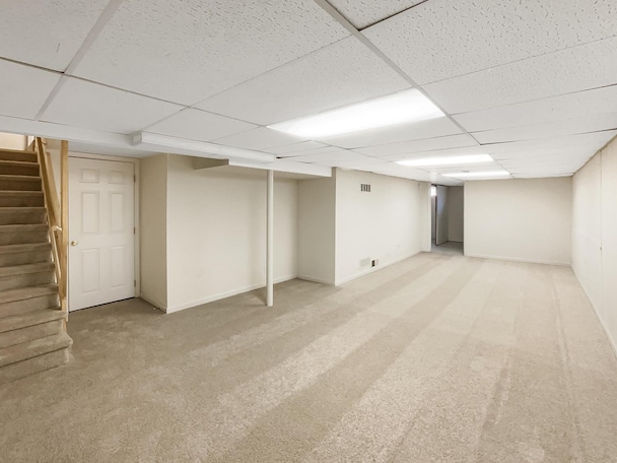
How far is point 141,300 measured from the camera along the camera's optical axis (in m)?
4.63

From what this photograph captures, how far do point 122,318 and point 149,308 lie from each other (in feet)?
1.34

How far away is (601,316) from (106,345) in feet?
19.2

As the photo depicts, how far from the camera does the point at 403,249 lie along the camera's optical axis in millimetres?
8068

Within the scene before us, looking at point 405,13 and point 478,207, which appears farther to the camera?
point 478,207

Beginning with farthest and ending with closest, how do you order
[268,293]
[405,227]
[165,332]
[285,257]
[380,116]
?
[405,227] > [285,257] > [268,293] > [165,332] > [380,116]

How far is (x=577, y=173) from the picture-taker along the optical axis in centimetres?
596

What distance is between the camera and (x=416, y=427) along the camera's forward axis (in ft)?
6.60

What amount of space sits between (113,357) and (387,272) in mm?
5119

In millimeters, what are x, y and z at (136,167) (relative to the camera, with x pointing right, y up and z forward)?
(-2632, 987, 4641)

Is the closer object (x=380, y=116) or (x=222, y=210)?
(x=380, y=116)

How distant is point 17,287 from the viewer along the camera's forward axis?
10.4 feet

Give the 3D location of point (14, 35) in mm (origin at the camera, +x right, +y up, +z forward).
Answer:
(-1147, 767, 1195)

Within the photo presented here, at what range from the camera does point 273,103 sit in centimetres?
195

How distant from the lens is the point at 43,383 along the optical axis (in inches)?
99.9

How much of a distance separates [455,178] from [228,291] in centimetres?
611

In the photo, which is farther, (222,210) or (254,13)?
(222,210)

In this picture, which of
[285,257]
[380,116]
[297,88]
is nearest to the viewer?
[297,88]

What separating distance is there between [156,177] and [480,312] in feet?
16.2

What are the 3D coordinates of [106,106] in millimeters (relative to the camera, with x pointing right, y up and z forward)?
(-1363, 845, 2049)

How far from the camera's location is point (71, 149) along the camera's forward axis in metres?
3.85

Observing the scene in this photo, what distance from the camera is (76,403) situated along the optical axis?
2.28 meters

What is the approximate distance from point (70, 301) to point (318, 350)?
347 centimetres
